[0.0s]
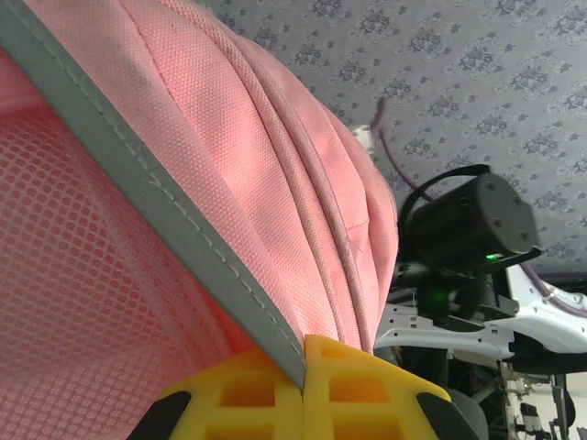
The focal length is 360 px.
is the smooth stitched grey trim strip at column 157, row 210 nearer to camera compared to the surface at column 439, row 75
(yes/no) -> Yes
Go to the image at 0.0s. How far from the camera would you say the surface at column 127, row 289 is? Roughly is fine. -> The distance between the lens and the surface at column 127, row 289 is 0.11 m.
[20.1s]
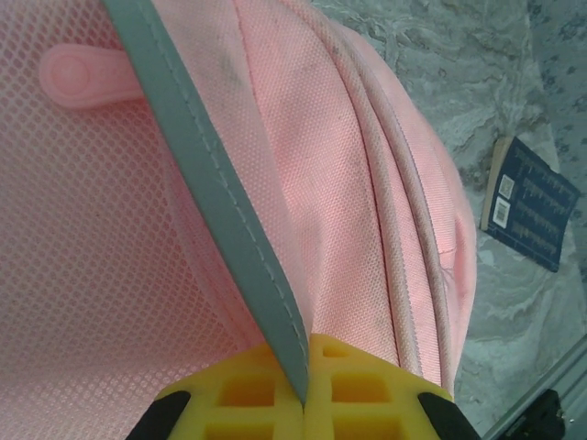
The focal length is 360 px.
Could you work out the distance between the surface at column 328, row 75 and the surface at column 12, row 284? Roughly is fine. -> The actual distance between the surface at column 328, row 75 and the surface at column 12, row 284 is close to 0.12 m.
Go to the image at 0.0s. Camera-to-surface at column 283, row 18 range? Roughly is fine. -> The distance from the camera to the surface at column 283, row 18 is 0.64 m.
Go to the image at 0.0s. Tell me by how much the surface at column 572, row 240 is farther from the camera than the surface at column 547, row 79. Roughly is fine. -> Behind the surface at column 547, row 79, at a greater camera distance, sits the surface at column 572, row 240, by 0.13 m.
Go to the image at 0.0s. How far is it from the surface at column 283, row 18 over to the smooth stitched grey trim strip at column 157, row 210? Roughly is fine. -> The surface at column 283, row 18 and the smooth stitched grey trim strip at column 157, row 210 are 0.67 m apart.
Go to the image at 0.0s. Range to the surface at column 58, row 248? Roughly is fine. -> The surface at column 58, row 248 lies at roughly 0.11 m from the camera.
